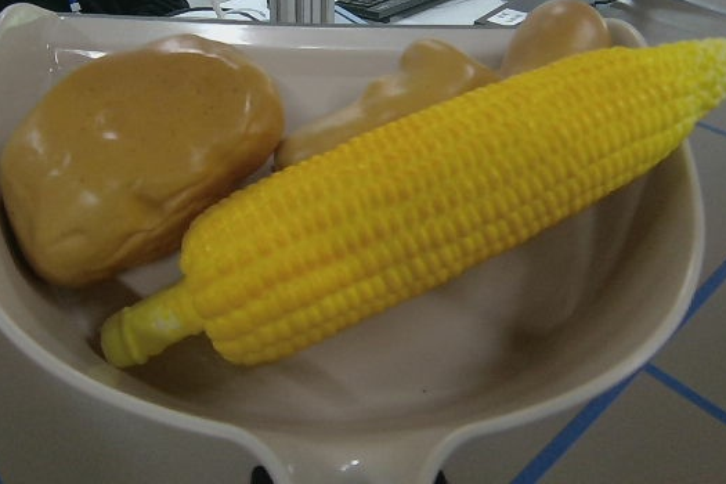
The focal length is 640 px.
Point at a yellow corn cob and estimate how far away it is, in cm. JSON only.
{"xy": [382, 217], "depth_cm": 16.0}
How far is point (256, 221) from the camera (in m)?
0.16
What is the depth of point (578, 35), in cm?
20.7
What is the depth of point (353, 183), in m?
0.16
